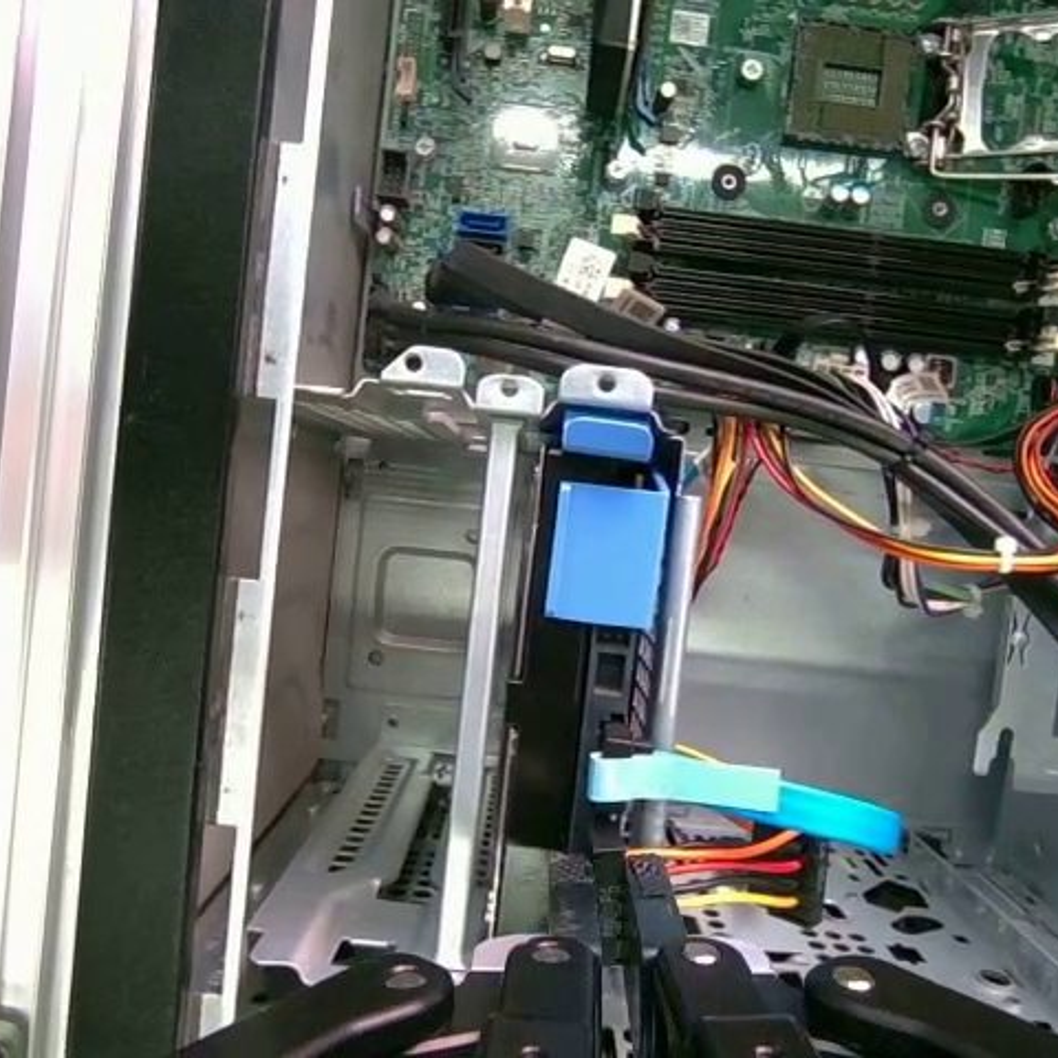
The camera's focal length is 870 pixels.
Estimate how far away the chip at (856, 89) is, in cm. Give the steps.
Physical size ≈ 4.1 cm
Edge pixels: (792, 81), (908, 96)
Apparent size = sqrt((908 - 792)^2 + (96 - 81)^2) = 117 px
Depth = focal length * physical size / apparent size = 870 * 4.1 / 117 = 30.5 cm
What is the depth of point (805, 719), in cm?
32.7
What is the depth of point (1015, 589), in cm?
23.4
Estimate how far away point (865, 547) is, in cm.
32.7
